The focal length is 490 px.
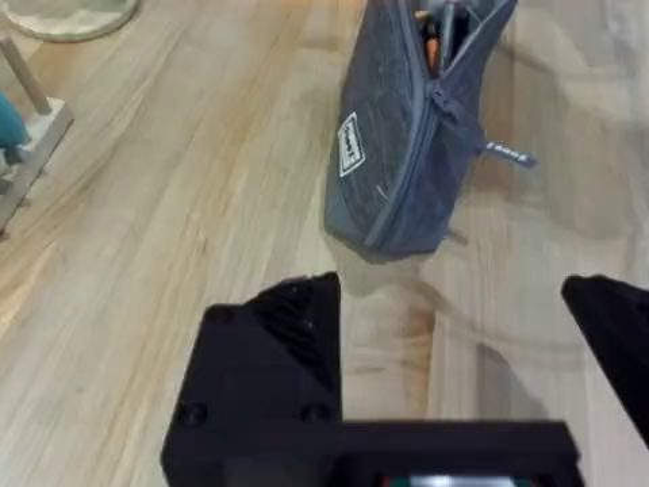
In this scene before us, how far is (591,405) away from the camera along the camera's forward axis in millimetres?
273

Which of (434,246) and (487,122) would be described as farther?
(487,122)

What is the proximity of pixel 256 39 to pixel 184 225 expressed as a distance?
0.183 meters

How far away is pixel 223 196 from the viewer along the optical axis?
325mm

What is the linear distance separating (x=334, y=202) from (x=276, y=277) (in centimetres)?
5.9

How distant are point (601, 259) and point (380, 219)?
6.52 inches

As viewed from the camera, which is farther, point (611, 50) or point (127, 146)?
point (611, 50)

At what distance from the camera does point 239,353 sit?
0.398ft

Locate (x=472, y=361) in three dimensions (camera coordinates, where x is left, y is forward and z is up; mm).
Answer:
(-86, 281, -68)

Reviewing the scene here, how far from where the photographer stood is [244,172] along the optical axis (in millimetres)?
336

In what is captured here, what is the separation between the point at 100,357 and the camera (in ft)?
0.869

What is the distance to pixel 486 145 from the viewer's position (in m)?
0.254

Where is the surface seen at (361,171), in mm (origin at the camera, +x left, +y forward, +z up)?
(-22, 286, 42)

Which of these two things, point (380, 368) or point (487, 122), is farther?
point (487, 122)

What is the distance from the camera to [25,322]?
271mm

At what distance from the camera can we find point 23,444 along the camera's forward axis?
0.241 m

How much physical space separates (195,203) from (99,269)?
69 mm

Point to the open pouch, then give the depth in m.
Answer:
[413, 135], 0.251 m
